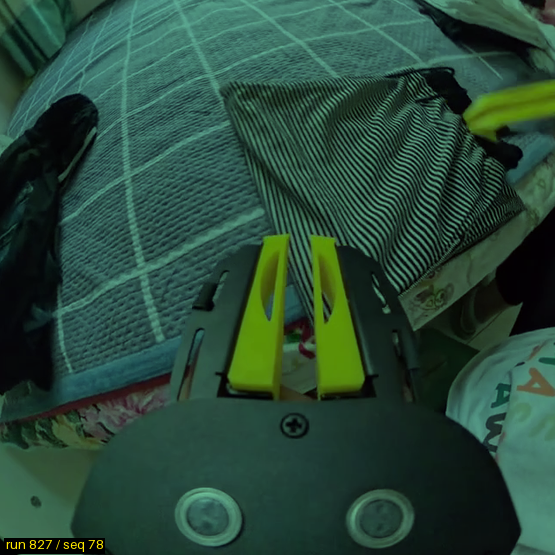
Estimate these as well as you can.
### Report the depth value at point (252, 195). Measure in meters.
Point (252, 195) sits about 0.276 metres away.

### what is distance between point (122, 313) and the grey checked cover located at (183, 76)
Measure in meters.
Looks like 0.438 metres.

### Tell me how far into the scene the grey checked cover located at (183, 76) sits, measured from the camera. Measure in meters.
0.352 metres or so.

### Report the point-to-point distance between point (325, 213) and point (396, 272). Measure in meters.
They're about 0.096 metres apart.

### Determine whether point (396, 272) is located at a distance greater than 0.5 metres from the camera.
No.

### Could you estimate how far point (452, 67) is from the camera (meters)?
About 0.274 metres from the camera.

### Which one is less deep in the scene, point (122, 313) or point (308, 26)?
Pretty sure it's point (122, 313).

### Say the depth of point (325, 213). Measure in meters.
Estimated at 0.247 metres.

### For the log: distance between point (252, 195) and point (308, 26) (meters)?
Estimated: 0.459 metres.

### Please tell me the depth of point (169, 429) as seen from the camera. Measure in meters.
Looks like 0.051 metres.

